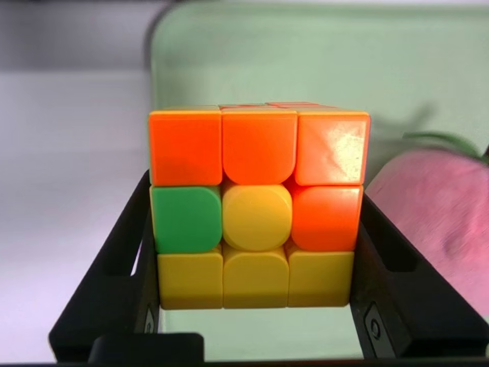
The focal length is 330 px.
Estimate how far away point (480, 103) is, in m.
0.254
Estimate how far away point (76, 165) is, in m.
0.234
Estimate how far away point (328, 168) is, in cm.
9.1
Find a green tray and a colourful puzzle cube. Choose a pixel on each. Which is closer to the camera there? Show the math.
Green tray: at (434, 67), depth ≈ 25.0 cm
Colourful puzzle cube: at (257, 163), depth ≈ 9.0 cm
Depths: 9.0 < 25.0
Answer: colourful puzzle cube
